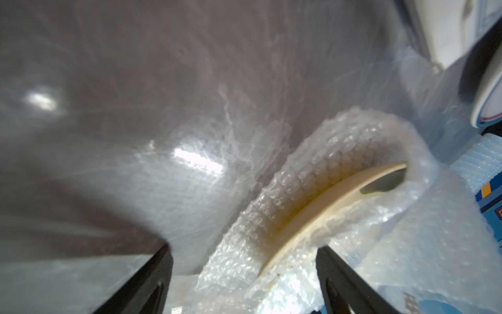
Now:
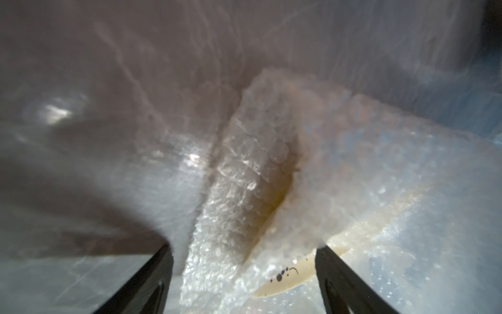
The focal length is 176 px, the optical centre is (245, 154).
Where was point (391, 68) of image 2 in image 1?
[396, 109]
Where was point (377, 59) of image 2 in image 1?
[388, 103]
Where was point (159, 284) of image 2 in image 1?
on the gripper
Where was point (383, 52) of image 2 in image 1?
[393, 99]
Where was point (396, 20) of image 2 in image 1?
[405, 78]
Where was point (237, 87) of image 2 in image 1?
[292, 124]
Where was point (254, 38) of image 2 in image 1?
[313, 92]
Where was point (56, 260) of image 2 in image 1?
[123, 256]
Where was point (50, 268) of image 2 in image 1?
[116, 262]
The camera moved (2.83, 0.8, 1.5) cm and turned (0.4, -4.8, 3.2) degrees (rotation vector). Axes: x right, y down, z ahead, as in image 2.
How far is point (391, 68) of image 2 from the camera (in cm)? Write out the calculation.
Same point in image 1: (396, 109)
Lens distortion: small, but non-square pixels can throw off triangulation
Estimated depth ≈ 8.1 cm
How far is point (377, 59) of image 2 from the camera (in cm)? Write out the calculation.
Same point in image 1: (388, 103)
Lens distortion: small, but non-square pixels can throw off triangulation
Estimated depth ≈ 7.5 cm
